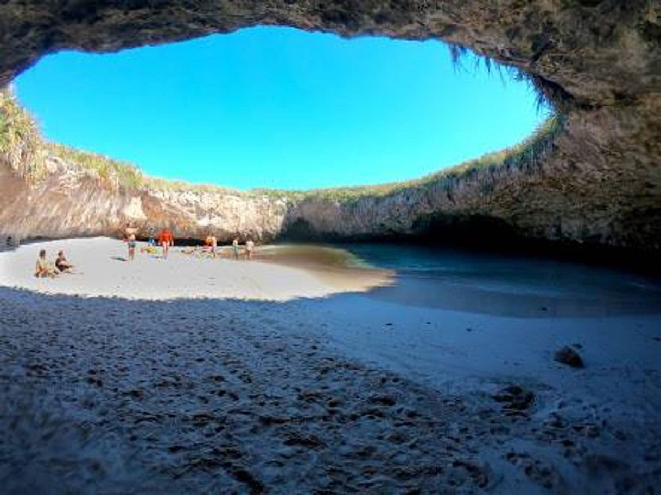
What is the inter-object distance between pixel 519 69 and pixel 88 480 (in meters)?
7.97

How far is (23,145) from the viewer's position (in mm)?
15688

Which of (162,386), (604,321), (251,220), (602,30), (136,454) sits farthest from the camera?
(251,220)

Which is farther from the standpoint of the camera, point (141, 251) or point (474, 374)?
point (141, 251)

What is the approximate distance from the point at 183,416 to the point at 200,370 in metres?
1.19

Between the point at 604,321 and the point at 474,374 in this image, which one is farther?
the point at 604,321

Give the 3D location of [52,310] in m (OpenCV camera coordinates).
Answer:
(-4.81, 1.10, 8.02)

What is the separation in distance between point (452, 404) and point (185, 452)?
2.39 m

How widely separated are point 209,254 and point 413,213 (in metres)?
10.7

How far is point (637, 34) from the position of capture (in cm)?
569

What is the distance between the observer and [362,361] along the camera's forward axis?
566 centimetres

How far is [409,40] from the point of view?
6832 millimetres

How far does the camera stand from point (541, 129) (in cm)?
1411

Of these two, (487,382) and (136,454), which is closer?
(136,454)

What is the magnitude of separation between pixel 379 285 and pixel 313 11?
8740 mm

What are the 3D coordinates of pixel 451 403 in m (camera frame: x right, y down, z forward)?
(1.14, 1.47, 4.36)

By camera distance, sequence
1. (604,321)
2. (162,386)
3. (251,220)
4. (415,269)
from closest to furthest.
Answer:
(162,386) < (604,321) < (415,269) < (251,220)

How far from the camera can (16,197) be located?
16875 mm

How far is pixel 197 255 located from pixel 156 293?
12123 millimetres

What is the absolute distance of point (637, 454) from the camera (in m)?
3.37

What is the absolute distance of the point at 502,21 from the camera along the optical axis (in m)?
6.01

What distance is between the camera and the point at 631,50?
6.00 meters

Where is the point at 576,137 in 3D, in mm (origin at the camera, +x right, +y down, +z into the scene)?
(5714, -2551, 10789)
